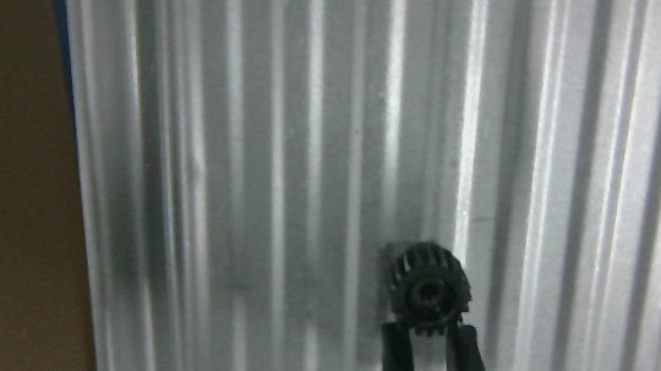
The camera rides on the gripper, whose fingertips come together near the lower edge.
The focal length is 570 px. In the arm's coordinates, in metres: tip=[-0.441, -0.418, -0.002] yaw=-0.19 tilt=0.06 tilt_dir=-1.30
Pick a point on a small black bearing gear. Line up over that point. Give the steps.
Small black bearing gear: pixel (427, 281)
Spot straight below the gripper: (427, 358)
Error right in the image: about -0.001 m
Error up in the image: about 0.026 m
Image right, in the arm's axes = (cos(yaw), sin(yaw)) = (cos(-0.19), sin(-0.19)) = (0.982, -0.189)
Image up, in the arm's axes = (-sin(yaw), cos(yaw)) = (0.189, 0.982)
Move = error right * image right + error up * image up = -0.001 * (0.982, -0.189) + 0.026 * (0.189, 0.982) = (0.004, 0.026) m
New position = tip + move = (-0.441, -0.418) + (0.004, 0.026) = (-0.437, -0.392) m
Length of the move = sqrt(0.004^2 + 0.026^2) = 0.026 m
Lined up before the move (within 0.02 m)? 0.026 >= 0.02, so no
